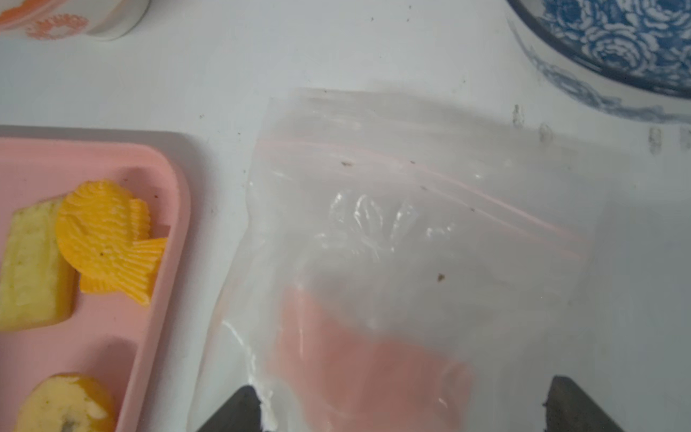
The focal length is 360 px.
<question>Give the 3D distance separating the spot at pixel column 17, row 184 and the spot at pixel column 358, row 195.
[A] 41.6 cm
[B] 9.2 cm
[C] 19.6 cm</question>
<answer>[C]</answer>
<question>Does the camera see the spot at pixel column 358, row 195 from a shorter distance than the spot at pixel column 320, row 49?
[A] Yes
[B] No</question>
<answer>[A]</answer>
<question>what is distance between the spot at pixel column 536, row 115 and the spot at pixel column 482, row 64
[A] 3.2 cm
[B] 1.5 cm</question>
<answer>[A]</answer>
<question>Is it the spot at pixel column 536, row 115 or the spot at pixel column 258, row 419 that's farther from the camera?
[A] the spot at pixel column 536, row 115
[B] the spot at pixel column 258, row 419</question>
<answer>[A]</answer>
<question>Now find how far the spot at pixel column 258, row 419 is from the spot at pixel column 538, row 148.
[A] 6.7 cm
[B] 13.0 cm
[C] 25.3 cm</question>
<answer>[B]</answer>
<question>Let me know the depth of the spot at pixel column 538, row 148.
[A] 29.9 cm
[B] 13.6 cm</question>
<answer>[B]</answer>
